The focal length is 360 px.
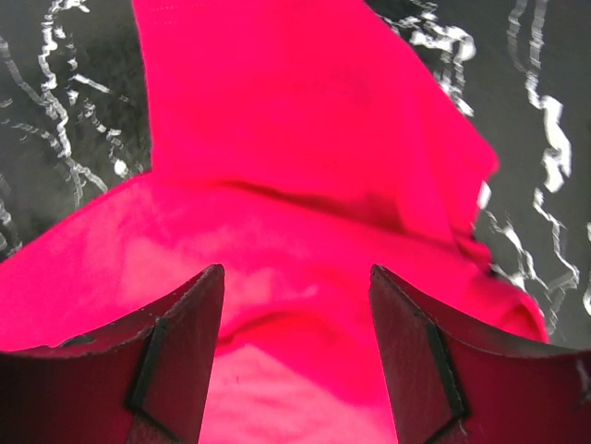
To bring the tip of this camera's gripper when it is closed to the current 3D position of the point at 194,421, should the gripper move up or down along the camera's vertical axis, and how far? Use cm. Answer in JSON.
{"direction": "down", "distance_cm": 3.9}

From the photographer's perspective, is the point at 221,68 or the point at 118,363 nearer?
the point at 118,363

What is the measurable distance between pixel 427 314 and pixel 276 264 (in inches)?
4.92

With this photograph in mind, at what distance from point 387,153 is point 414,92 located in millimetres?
33

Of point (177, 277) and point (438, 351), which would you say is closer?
point (438, 351)

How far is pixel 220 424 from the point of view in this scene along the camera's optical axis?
0.893 feet

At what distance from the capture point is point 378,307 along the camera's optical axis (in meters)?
0.133

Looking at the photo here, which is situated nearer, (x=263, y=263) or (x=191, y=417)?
(x=191, y=417)

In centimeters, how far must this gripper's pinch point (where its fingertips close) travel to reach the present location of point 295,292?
6.7

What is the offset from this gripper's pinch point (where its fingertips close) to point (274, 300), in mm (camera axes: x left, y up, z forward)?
(13, -26, 74)

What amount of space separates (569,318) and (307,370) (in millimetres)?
182

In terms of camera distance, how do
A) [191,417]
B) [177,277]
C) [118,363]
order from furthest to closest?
1. [177,277]
2. [191,417]
3. [118,363]

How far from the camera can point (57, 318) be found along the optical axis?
23.3 cm

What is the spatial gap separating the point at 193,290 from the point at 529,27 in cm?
20.0

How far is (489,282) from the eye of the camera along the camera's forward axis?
0.194 m

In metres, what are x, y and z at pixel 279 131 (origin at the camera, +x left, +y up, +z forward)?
(0.010, 0.049, 0.189)

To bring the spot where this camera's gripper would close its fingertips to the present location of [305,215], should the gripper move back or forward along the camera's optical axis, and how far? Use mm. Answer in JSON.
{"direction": "forward", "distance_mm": 47}

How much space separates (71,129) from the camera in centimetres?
19.3

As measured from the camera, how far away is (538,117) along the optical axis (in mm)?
193

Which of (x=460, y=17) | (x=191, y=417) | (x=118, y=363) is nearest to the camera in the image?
(x=118, y=363)

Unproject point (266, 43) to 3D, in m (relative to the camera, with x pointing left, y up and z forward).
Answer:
(0.016, 0.089, 0.176)

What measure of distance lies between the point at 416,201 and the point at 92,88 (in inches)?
7.09

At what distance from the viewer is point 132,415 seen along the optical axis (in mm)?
69

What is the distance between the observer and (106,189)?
0.206 metres

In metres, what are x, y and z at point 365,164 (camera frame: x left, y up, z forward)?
(-0.035, 0.033, 0.192)

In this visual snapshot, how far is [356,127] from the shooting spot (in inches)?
7.37

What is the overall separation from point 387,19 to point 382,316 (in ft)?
0.465
